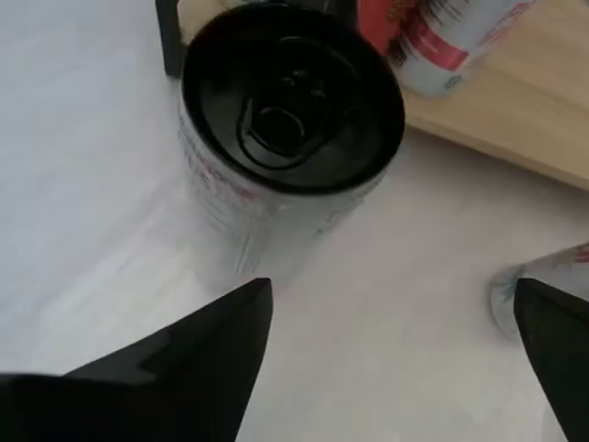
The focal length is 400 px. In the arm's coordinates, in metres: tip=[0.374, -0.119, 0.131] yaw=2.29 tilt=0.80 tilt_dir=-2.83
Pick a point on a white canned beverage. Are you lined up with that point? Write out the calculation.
White canned beverage: at (453, 31)
Going straight down, the gripper lands at: (282, 339)
Offset right in the picture ≈ 0.057 m
Offset up in the picture ≈ 0.148 m
Picture right, in the arm's axes = (cos(yaw), sin(yaw)) = (cos(2.29), sin(2.29)) = (-0.659, 0.752)
Picture up, in the arm's axes = (-sin(yaw), cos(yaw)) = (-0.752, -0.659)
Move = offset right × picture right + offset up × picture up = 0.057 × (-0.659, 0.752) + 0.148 × (-0.752, -0.659) = (-0.149, -0.055) m
Goal = tip + move = (0.374, -0.119) + (-0.149, -0.055) = (0.225, -0.174) m
Length of the move = √((-0.149)² + (-0.055)²) = 0.159 m
Lined up (within 0.02 m)? 0.159 ≥ 0.02, so no
